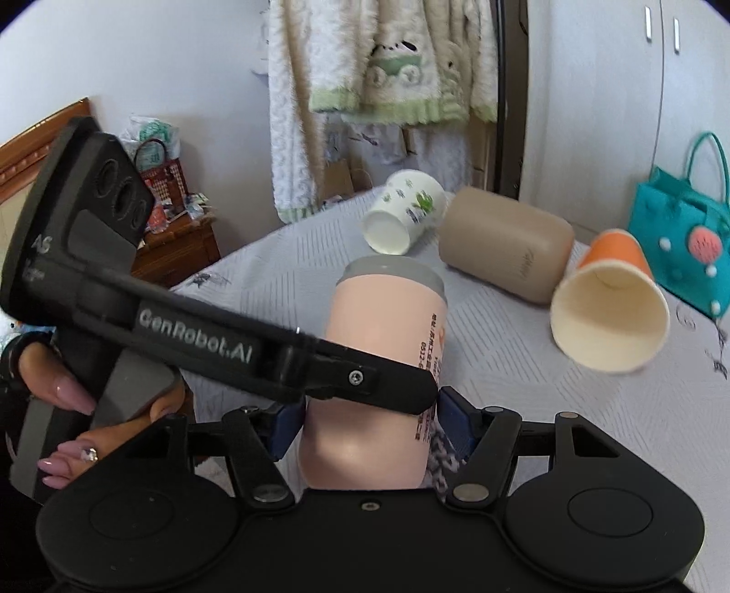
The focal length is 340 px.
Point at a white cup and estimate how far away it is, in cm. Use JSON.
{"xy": [405, 215], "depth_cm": 29.2}
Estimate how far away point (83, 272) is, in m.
0.07
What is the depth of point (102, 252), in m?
0.10
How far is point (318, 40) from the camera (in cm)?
48.6
